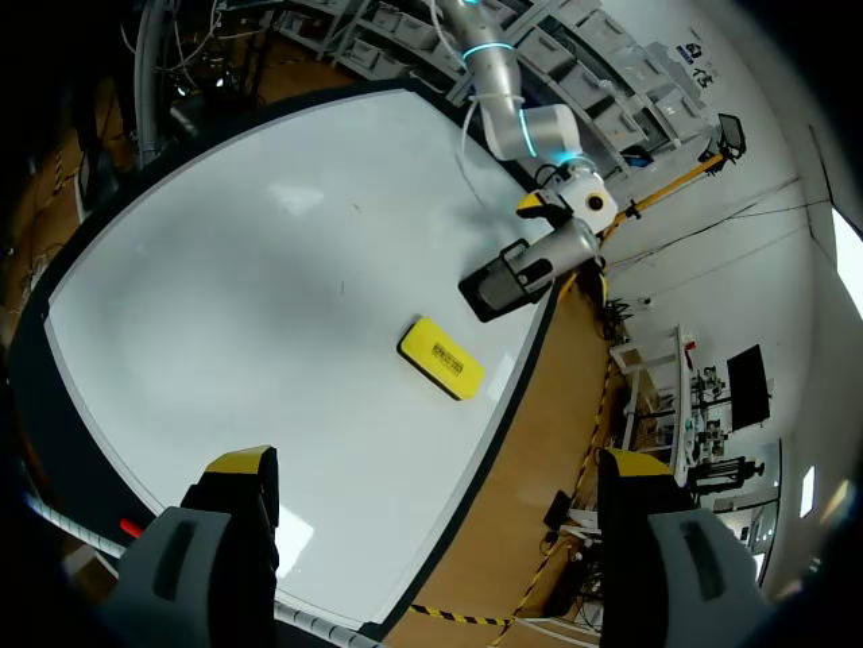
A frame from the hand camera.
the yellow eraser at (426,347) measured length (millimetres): 113
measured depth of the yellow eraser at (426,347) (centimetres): 32.8
